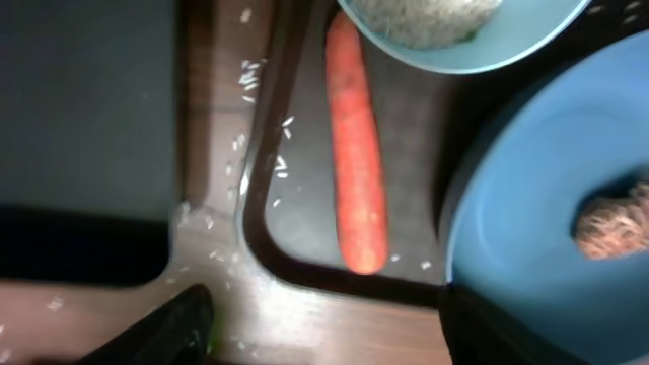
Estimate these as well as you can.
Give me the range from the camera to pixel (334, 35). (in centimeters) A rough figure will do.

Roughly 16 cm from the viewpoint.

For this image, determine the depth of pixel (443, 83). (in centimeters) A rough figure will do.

Around 18 cm.

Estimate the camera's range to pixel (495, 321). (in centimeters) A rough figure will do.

Maybe 7 cm.

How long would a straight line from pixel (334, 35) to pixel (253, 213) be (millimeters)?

~107 mm

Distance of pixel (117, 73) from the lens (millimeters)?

About 162 mm.

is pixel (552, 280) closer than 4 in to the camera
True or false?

false

